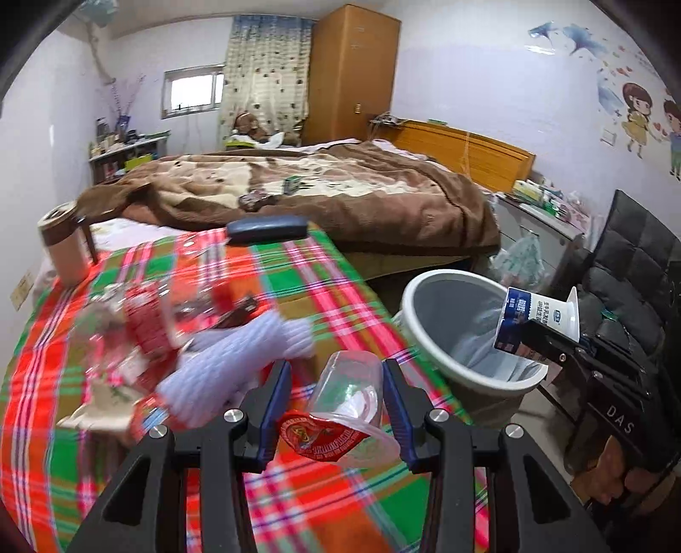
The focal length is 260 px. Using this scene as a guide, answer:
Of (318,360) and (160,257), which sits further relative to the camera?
(160,257)

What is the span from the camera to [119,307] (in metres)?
0.214

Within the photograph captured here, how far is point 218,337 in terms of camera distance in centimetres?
21.2

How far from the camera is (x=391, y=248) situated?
818mm

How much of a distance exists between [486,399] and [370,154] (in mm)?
1667

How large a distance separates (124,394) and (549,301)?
329 mm

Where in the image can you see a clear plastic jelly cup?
(347, 393)

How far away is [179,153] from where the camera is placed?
1945 mm

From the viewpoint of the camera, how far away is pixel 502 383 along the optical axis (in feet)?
0.750

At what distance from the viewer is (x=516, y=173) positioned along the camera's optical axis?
104.0cm

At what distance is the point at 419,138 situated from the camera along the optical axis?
1596 mm

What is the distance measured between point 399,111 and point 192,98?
198.6 centimetres

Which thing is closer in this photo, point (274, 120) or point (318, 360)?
point (318, 360)

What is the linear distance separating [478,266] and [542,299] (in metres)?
1.069

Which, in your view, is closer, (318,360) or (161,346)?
(161,346)

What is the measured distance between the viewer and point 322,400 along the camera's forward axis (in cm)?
9.2

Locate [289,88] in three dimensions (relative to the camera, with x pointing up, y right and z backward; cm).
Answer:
(210.9, -48.3, -197.1)

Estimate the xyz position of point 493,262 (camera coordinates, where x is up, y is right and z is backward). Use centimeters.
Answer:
(15.0, 65.8, -95.5)
